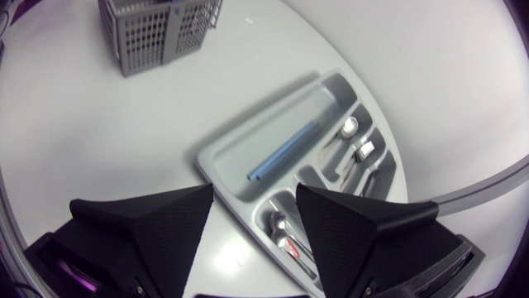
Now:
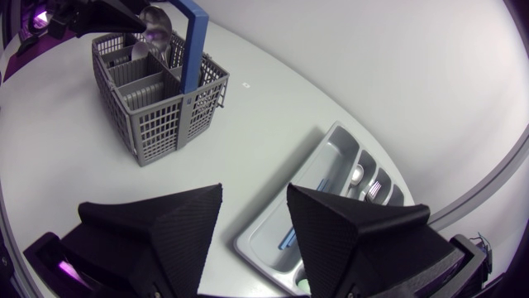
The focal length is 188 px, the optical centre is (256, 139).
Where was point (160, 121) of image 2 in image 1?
[147, 29]
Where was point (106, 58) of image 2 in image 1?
out of view
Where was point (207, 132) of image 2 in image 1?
[197, 53]
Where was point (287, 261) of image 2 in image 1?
[253, 193]
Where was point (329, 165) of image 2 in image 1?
[321, 109]
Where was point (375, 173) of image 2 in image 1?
[369, 131]
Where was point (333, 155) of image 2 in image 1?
[328, 101]
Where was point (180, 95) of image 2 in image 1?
[168, 3]
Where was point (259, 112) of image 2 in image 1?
[257, 44]
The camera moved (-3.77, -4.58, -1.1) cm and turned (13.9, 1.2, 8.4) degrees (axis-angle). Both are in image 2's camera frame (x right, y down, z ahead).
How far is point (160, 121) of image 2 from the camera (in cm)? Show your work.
In image 1: (147, 29)
Lens distortion: too large to triangulate
Depth by eye ≈ 19.5 cm
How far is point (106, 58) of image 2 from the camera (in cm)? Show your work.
In image 1: out of view, so can't triangulate
Depth by eye ≈ 19.9 cm
